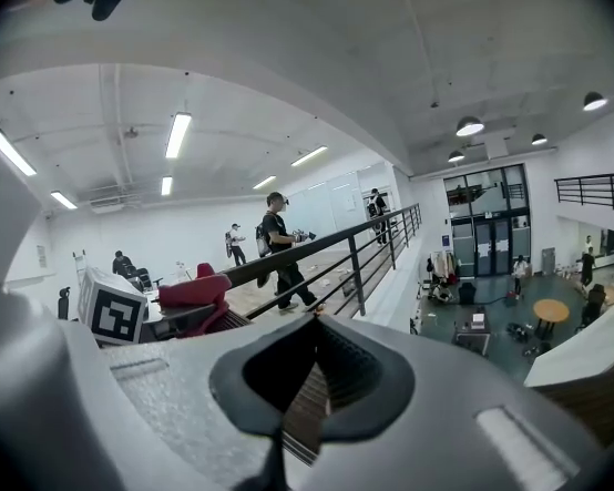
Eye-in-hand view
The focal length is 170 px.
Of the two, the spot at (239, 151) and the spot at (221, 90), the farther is the spot at (239, 151).
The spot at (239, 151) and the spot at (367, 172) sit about 12.3 ft from each other.
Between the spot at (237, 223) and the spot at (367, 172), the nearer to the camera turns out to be the spot at (367, 172).
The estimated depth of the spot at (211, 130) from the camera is 9.7 ft.
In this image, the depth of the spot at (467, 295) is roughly 11.3 ft.
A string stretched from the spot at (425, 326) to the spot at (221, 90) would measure 24.3 ft.
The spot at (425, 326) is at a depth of 13.5 ft.
